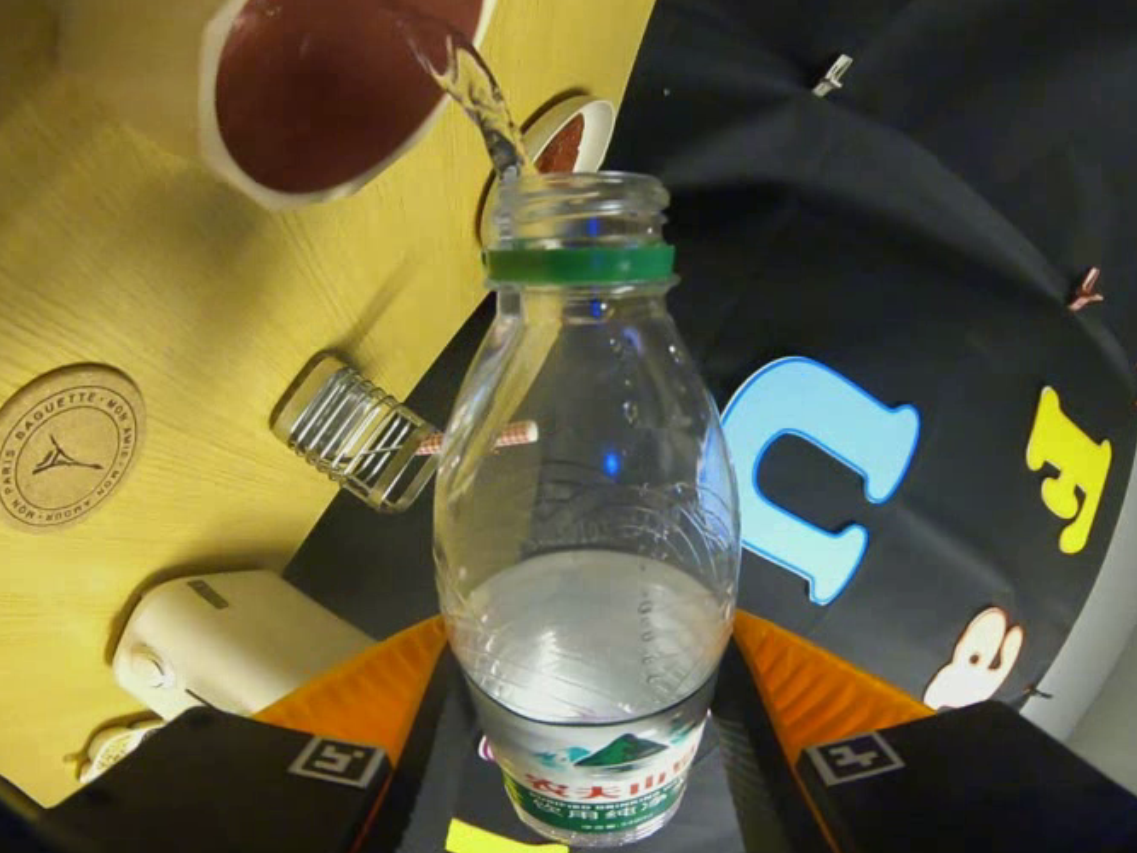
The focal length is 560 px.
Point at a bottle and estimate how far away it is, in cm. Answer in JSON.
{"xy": [587, 536], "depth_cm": 9.2}
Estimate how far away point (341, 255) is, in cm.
31.2
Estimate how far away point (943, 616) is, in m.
0.680
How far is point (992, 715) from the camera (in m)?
0.062
